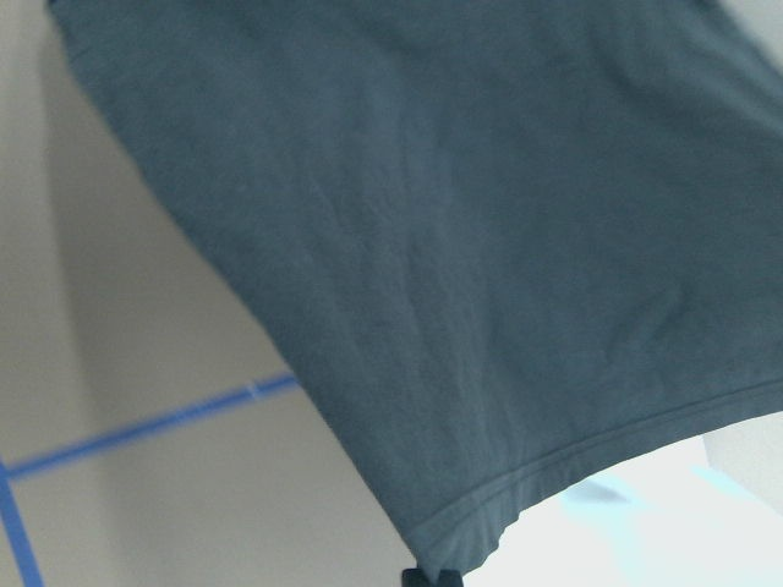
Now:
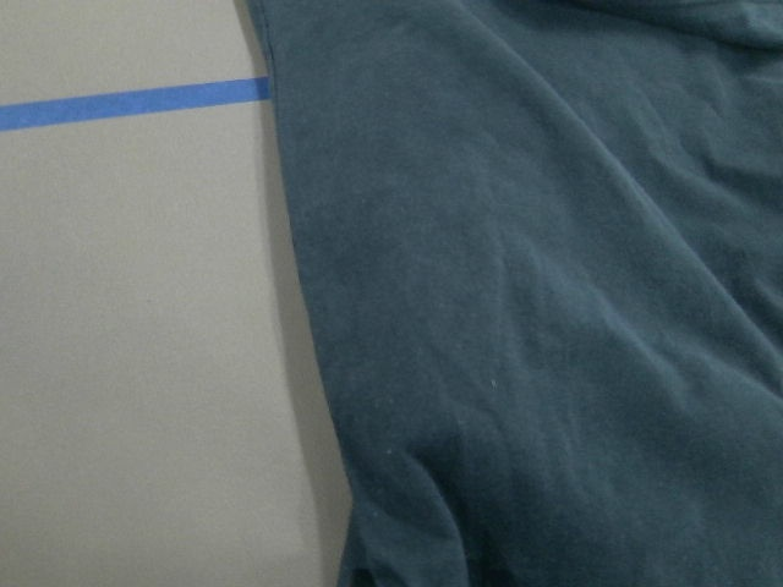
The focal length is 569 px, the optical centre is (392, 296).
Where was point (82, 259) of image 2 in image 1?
out of view
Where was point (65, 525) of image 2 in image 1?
out of view
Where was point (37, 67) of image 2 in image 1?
out of view
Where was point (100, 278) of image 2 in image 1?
out of view
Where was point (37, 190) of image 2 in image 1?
out of view
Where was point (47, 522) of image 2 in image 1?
out of view
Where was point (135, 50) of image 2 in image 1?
out of view
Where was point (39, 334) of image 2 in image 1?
out of view
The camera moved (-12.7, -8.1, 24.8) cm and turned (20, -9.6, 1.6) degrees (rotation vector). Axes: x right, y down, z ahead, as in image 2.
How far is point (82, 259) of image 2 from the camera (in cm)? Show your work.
In image 1: out of view, so can't triangulate
Depth by eye ≈ 17.8 cm
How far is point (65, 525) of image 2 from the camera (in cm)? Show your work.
In image 1: out of view, so can't triangulate
Depth by eye ≈ 15.3 cm
